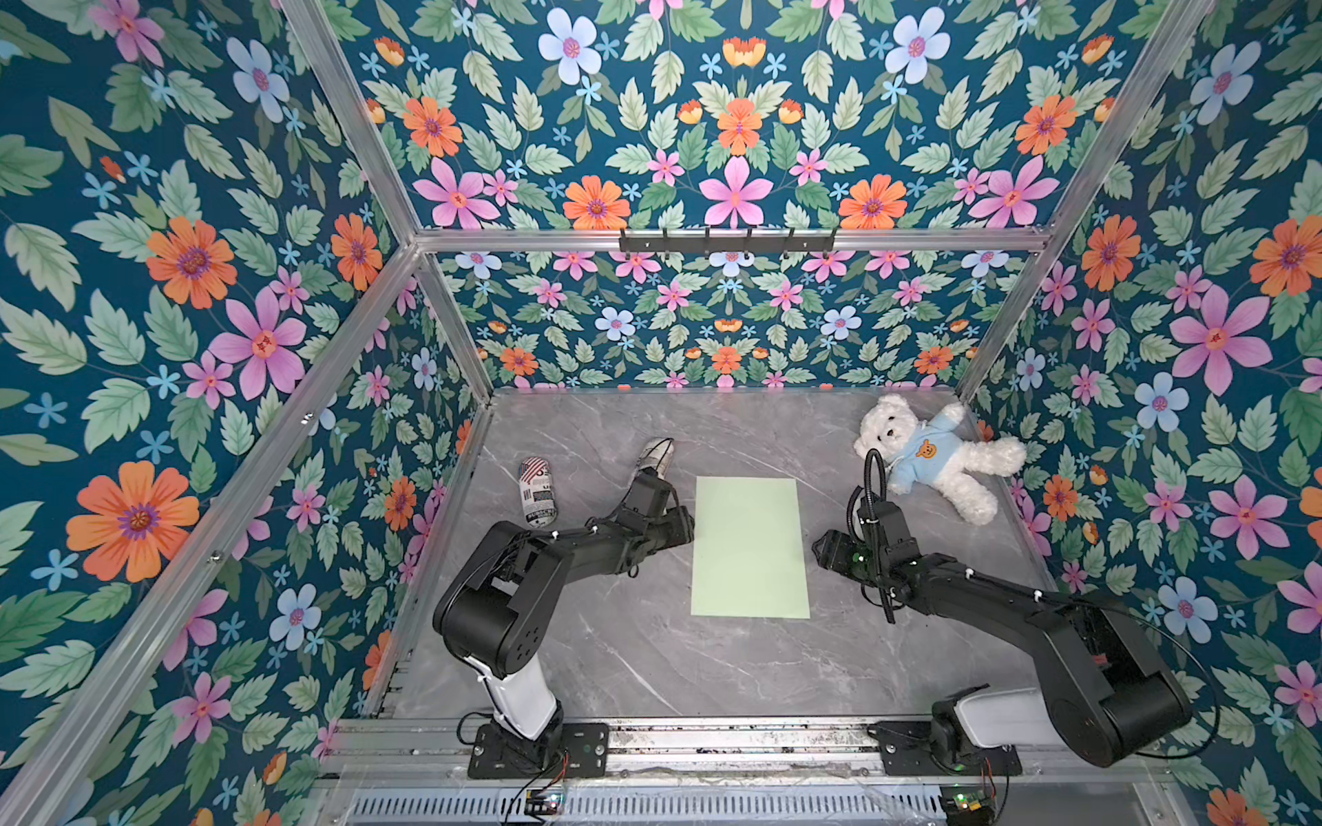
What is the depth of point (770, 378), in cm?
123.9
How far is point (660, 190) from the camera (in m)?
0.888
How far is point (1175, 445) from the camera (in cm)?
72.8
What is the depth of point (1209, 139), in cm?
67.4
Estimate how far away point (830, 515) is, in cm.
101.1
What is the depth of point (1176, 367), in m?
0.724
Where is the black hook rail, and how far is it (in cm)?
(792, 244), 93.1 cm
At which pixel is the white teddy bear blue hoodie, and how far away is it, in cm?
(913, 449), 102.9 cm
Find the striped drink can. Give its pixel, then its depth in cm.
(540, 504), 99.0 cm
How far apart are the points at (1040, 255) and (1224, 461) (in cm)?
48.2
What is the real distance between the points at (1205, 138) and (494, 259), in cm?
112.9
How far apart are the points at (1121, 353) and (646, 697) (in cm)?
94.6
